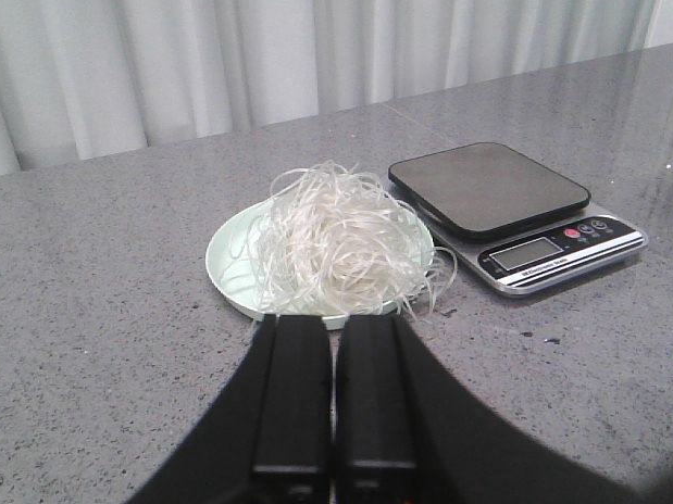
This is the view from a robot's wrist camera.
Input: Which sits further from the lens, pixel 602,438 or pixel 65,229?
Output: Pixel 65,229
Input: how far apart pixel 65,229 and pixel 526,365
I need it in mm.
Output: 432 millimeters
Input: For this image, is pixel 78,493 less than 100 millimeters away from the camera?
Output: Nope
Input: How far off is pixel 73,265 from whoever took this picture? I need it in mm.
Output: 468 millimeters
